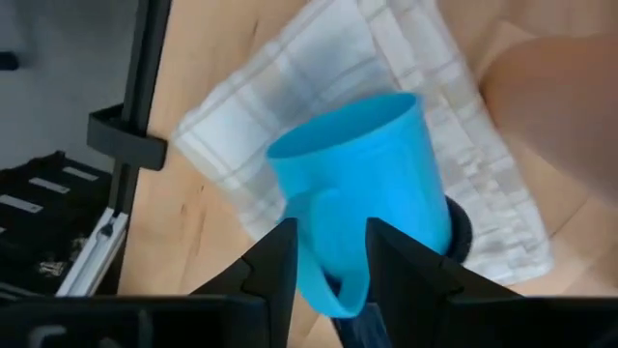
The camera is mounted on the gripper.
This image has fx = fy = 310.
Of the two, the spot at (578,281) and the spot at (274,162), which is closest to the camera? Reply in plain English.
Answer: The spot at (274,162) is closest.
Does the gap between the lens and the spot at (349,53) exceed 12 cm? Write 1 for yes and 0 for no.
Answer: 1
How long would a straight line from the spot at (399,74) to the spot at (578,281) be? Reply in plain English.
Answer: About 26.1 cm apart.
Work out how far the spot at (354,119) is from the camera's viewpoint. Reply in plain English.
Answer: Its depth is about 15.9 cm.
